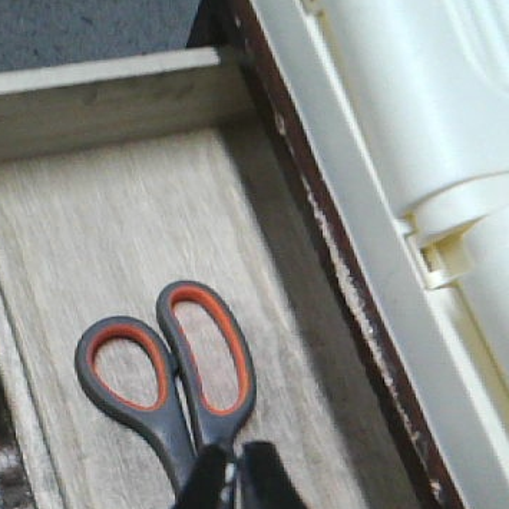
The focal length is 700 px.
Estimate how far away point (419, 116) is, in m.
0.236
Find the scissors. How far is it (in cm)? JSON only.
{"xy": [158, 422], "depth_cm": 30.0}
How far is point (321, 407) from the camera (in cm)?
33.2
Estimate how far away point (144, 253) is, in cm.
34.2
